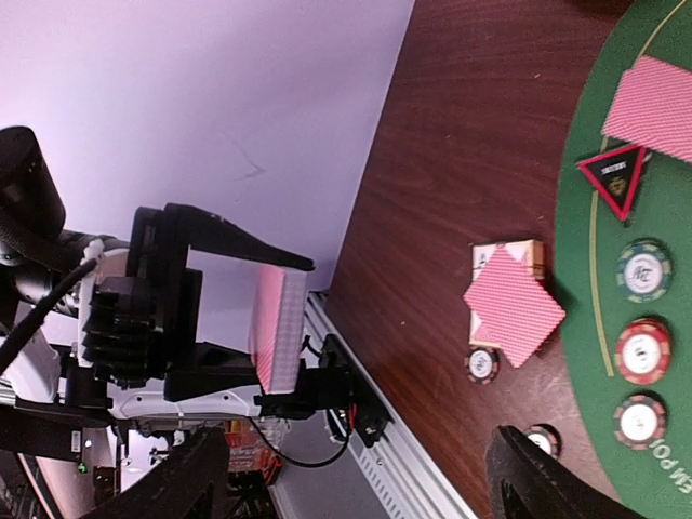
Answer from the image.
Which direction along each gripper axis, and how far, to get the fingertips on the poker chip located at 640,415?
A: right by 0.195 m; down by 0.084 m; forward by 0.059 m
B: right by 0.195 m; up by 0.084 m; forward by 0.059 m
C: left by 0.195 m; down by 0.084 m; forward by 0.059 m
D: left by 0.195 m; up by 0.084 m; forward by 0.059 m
A: right by 0.195 m; down by 0.084 m; forward by 0.059 m
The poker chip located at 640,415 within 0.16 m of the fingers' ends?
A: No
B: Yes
A: No
